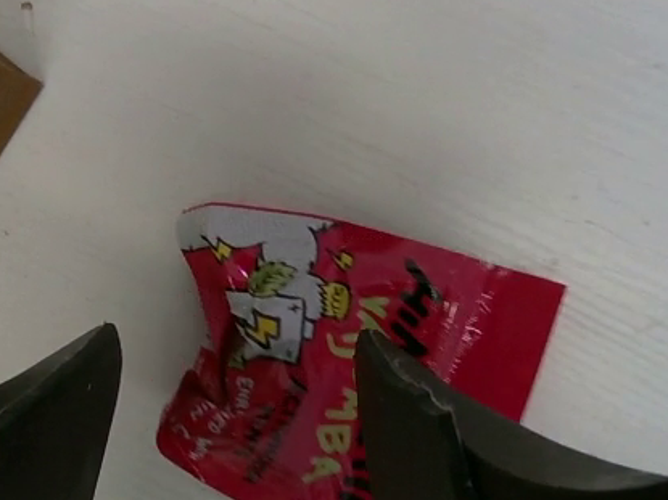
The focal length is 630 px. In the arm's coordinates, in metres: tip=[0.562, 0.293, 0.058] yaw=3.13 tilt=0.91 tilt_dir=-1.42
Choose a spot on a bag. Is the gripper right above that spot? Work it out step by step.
Bag: pixel (259, 422)
Where the gripper would land: (252, 338)
Gap right in the image ≈ 0.002 m
Gap up in the image ≈ -0.022 m
Image right, in the arm's axes = (cos(yaw), sin(yaw)) = (cos(3.13), sin(3.13)) = (-1.000, 0.012)
Image up, in the arm's axes = (-sin(yaw), cos(yaw)) = (-0.012, -1.000)
Move = gap right × image right + gap up × image up = 0.002 × (-1.000, 0.012) + (-0.022) × (-0.012, -1.000) = (-0.002, 0.022) m
Target = tip + move = (0.562, 0.293) + (-0.002, 0.022) = (0.560, 0.315) m
Distance to move = √((-0.002)² + 0.022²) = 0.022 m
Lined up (within 0.02 m)? 0.022 ≥ 0.02, so no
